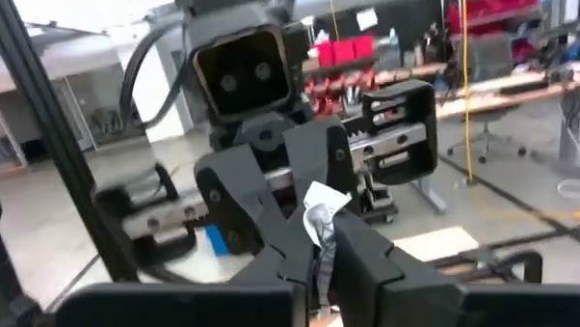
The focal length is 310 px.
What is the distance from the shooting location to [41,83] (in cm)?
47.1

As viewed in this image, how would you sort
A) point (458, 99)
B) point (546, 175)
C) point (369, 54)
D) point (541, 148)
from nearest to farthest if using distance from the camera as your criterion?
point (369, 54)
point (458, 99)
point (546, 175)
point (541, 148)

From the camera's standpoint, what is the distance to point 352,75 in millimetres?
2078

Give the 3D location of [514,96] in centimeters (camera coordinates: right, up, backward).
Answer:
(151.1, 44.7, -209.1)

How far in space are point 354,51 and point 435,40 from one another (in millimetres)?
2617

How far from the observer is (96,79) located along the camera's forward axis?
521.9 cm

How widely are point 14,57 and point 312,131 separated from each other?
0.53 metres

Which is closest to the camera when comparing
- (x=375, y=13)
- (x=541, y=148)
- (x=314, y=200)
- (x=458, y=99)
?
(x=314, y=200)

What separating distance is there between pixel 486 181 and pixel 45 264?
393.8 cm

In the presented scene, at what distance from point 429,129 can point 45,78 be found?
0.56m

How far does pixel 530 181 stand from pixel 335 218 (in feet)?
10.02

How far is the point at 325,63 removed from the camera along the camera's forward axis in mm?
2057

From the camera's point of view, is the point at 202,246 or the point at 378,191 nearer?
the point at 378,191

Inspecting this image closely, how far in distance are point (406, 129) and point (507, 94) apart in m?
2.51

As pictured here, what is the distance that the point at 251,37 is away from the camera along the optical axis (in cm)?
15.6

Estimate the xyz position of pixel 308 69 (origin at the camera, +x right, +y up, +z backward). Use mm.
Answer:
(124, 616, -2060)

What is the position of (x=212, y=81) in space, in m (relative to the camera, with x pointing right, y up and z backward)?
(-0.041, 0.043, -0.164)

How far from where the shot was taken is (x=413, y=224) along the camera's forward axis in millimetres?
2274

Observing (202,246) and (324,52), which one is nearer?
(324,52)

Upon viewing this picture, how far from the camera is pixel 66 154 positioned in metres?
0.50

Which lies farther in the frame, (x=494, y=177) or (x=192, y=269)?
(x=494, y=177)

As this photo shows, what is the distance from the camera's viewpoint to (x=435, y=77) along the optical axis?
108.13 inches

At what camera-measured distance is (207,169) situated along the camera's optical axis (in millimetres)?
152
